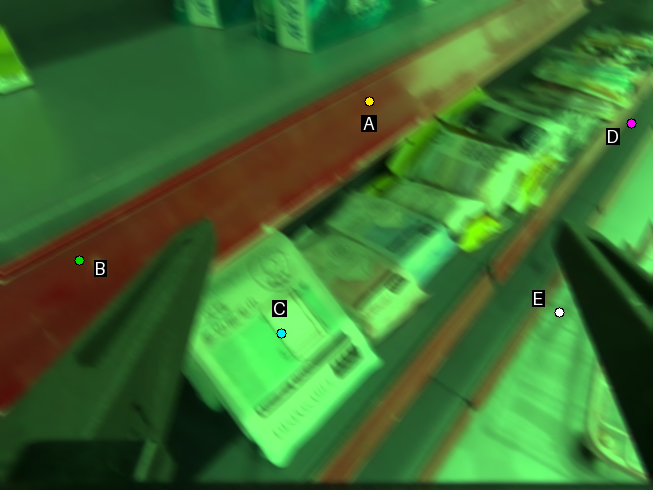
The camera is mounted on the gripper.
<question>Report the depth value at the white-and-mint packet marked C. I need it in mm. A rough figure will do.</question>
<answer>516</answer>
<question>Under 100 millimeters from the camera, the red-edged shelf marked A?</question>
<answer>No</answer>
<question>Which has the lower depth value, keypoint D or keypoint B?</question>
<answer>keypoint B</answer>
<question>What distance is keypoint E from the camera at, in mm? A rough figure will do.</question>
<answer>1223</answer>
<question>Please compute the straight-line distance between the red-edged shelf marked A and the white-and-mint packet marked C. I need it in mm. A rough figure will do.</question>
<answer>345</answer>
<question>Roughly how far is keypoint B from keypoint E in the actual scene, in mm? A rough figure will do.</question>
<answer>1322</answer>
